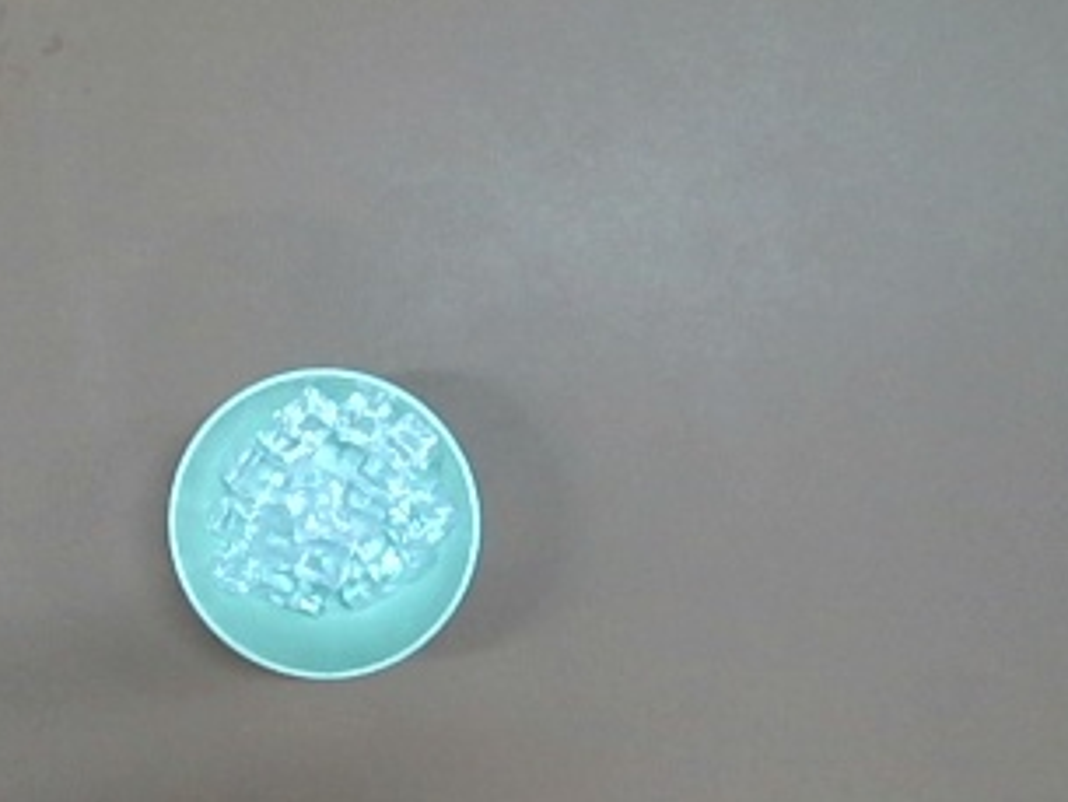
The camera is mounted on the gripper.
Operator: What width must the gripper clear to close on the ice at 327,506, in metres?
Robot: About 0.100 metres
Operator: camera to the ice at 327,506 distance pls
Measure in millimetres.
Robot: About 610 millimetres
